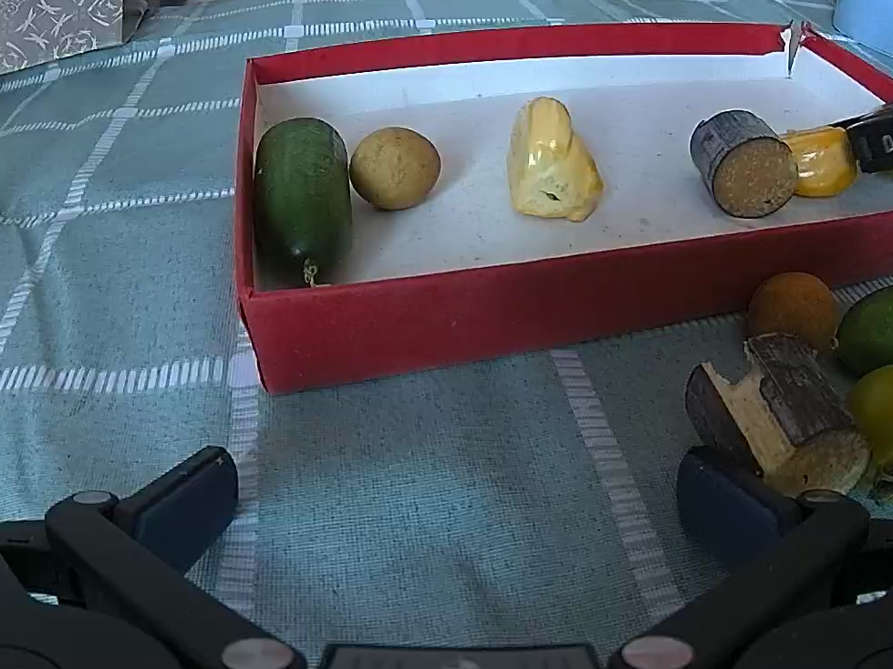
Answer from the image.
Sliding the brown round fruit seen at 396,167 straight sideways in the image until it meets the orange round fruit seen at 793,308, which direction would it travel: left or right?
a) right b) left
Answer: a
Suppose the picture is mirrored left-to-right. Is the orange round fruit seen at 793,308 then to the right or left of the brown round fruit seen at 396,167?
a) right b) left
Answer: b
